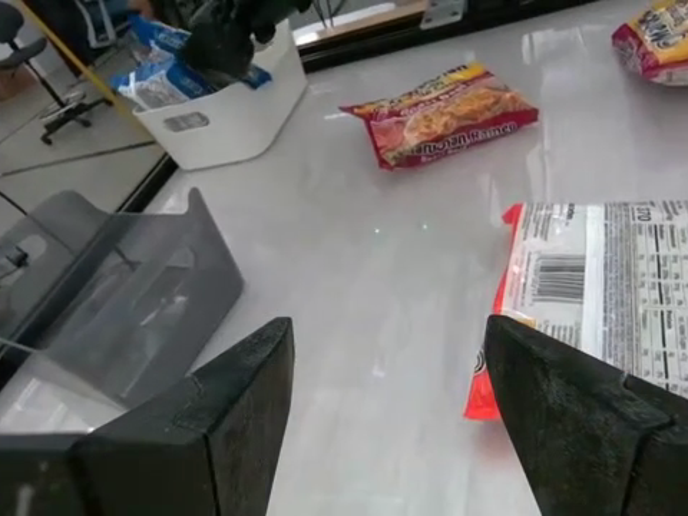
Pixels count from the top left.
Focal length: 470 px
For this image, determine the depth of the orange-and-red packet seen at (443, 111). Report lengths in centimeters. 37.1 centimeters
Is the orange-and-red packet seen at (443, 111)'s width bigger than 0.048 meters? yes
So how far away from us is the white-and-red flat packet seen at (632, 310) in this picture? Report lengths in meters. 0.202 meters
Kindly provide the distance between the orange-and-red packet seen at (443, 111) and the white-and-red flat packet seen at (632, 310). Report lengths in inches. 8.9 inches
